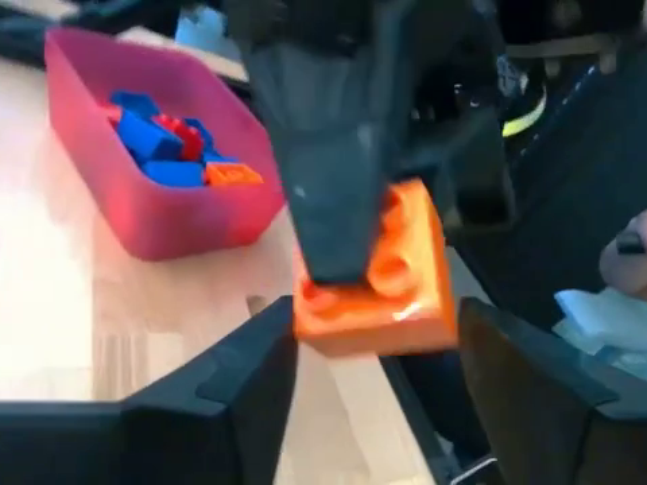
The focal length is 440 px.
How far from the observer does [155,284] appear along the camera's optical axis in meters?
0.276

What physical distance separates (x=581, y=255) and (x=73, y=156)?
1.885m

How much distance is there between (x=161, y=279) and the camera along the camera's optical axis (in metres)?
0.281

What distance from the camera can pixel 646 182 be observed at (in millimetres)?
1525

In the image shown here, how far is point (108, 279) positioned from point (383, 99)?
8.82 inches

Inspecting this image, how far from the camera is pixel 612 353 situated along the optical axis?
81.0 cm

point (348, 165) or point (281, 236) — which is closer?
point (348, 165)

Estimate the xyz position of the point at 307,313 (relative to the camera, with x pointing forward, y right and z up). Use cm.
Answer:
(9.3, -0.3, -1.5)

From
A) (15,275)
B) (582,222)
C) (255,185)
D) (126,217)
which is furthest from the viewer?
(582,222)

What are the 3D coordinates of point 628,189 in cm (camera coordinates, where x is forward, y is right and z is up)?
(157.6, 113.8, 19.8)

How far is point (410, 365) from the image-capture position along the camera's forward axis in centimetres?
32.4

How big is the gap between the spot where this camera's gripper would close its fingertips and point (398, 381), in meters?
0.217

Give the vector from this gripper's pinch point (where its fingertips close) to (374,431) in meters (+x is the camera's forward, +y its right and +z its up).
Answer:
(0.159, 0.017, -0.097)

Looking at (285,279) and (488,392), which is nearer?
(488,392)

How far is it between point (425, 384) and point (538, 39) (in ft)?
0.799

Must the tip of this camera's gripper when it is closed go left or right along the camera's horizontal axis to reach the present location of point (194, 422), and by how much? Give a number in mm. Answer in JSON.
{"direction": "left", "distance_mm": 29}

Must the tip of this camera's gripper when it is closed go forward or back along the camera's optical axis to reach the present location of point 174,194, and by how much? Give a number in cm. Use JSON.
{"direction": "forward", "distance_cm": 15.2}

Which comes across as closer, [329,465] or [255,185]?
[329,465]

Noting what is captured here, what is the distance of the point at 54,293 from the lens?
0.240 metres

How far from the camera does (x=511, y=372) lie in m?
0.077

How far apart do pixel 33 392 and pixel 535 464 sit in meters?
0.214

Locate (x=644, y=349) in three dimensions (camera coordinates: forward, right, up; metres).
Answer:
(0.757, 0.579, -0.193)

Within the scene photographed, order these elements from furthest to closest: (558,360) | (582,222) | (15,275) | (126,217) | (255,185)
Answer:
(582,222) > (255,185) > (126,217) > (15,275) > (558,360)

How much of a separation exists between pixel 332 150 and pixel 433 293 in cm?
3.8

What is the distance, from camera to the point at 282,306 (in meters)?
0.099

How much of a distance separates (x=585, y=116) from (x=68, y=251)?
1.931m

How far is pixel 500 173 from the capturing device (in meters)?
0.157
